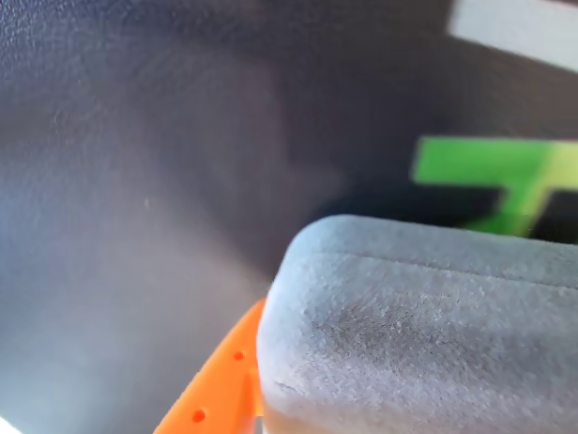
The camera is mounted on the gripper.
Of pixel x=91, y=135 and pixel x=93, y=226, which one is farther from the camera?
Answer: Of pixel x=93, y=226 and pixel x=91, y=135, the one with the larger depth is pixel x=93, y=226.
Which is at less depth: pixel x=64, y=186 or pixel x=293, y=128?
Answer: In this photo, of pixel x=64, y=186 and pixel x=293, y=128, the one closer to the camera is pixel x=293, y=128.
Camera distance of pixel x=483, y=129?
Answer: Pixel x=483, y=129 sits 92 millimetres from the camera.
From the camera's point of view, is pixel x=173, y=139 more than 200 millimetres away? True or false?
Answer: False.
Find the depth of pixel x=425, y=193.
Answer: The picture puts pixel x=425, y=193 at a depth of 105 millimetres.
